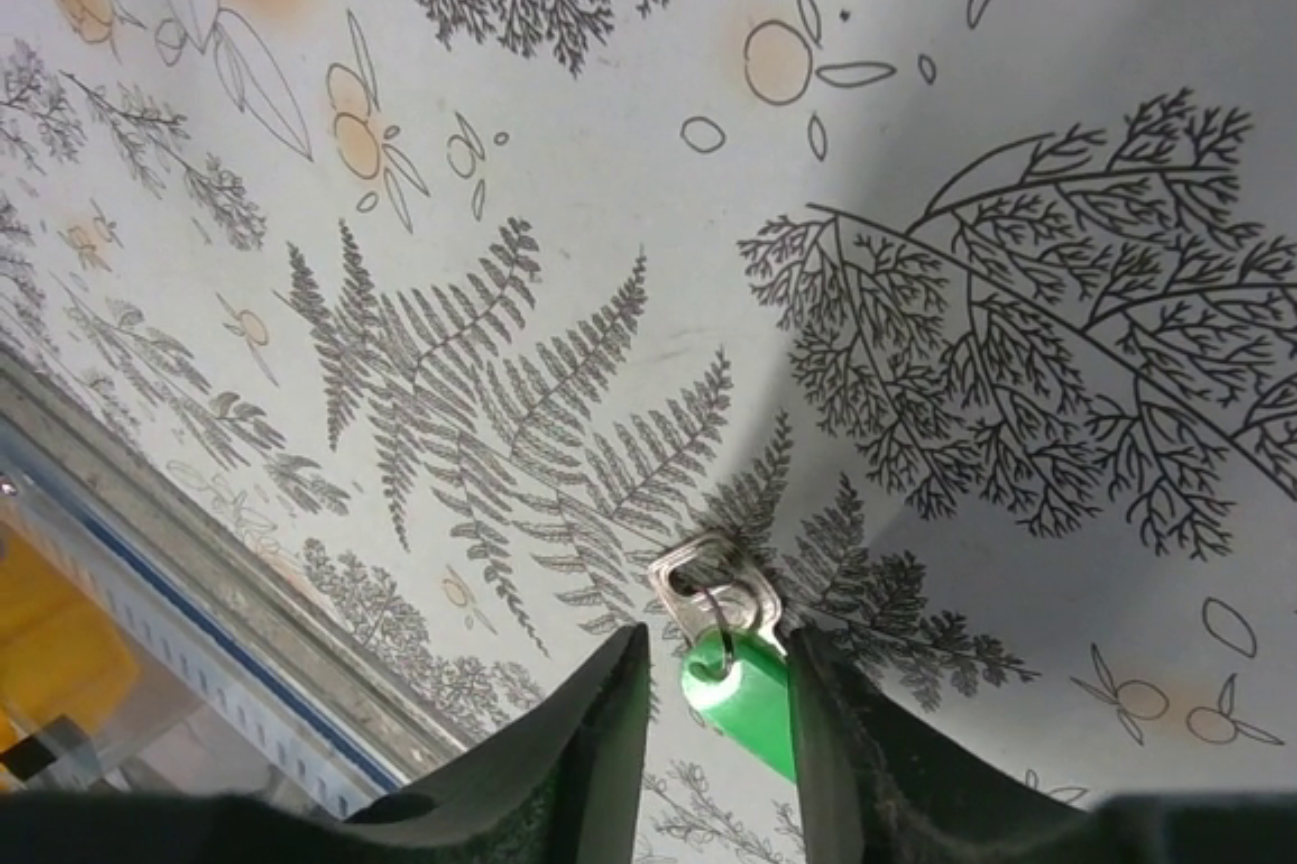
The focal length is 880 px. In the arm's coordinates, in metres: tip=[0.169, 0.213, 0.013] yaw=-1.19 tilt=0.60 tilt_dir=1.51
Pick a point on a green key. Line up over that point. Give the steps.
Green key: at (734, 672)
Spot straight below the gripper: (734, 626)
Gap right in the image ≈ 0.001 m
Gap up in the image ≈ -0.009 m
Image right, in the arm's axes = (cos(yaw), sin(yaw)) = (cos(-1.19), sin(-1.19)) = (0.372, -0.928)
Image up, in the arm's axes = (-sin(yaw), cos(yaw)) = (0.928, 0.372)
Move = gap right · image right + gap up · image up = 0.001 · (0.372, -0.928) + (-0.009) · (0.928, 0.372) = (-0.008, -0.004) m
New position = tip + move = (0.169, 0.213) + (-0.008, -0.004) = (0.161, 0.209) m
Distance to move = √((-0.008)² + (-0.004)²) = 0.009 m
Lined up to begin with (within 0.02 m)? 0.009 < 0.02, so yes
